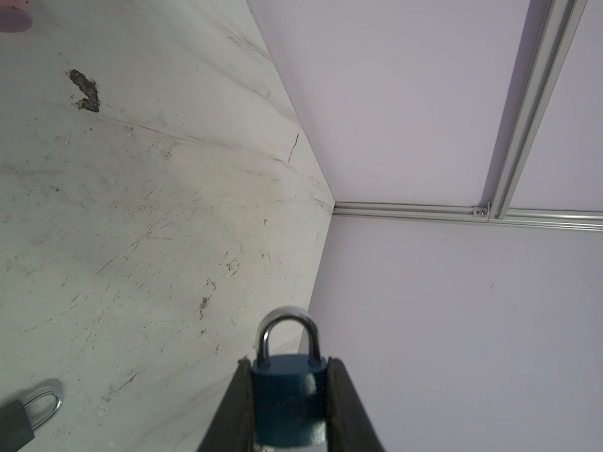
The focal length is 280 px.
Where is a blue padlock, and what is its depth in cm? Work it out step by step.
Pixel: (289, 378)
Edges: (251, 377), (326, 377)
Span in pixels = 326 − 251 = 75 px
Physical span ≈ 2.2 cm
Distance = focal length × physical span / span in pixels = 280 × 2.2 / 75 = 8.2 cm
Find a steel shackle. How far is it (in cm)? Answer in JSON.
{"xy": [280, 314], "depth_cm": 9.4}
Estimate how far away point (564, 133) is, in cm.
45.0
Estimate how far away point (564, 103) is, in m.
0.41
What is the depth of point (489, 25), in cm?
37.1
